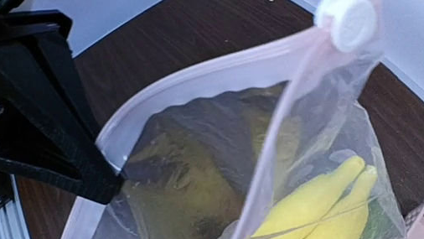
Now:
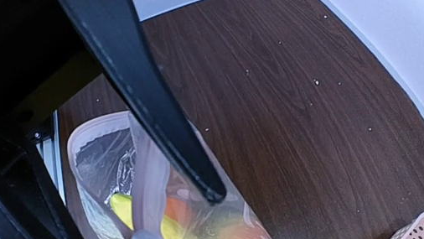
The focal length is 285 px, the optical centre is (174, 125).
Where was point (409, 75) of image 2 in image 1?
[377, 40]
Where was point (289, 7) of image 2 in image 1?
[230, 0]
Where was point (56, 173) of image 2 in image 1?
[23, 236]
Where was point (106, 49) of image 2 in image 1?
moved
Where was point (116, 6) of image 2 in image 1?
moved
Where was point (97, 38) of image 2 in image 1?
moved
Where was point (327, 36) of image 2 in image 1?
[277, 20]
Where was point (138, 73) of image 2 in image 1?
moved
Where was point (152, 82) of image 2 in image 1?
moved
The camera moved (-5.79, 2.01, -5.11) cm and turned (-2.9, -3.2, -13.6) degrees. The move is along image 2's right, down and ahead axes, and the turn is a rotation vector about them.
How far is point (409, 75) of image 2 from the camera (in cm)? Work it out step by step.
Match in image 1: (377, 40)
Lens distortion: too large to triangulate
Depth by eye ≈ 44.8 cm
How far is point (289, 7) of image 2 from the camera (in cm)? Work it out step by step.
Match in image 1: (230, 0)
Lens distortion: too large to triangulate
Depth by eye ≈ 61.8 cm
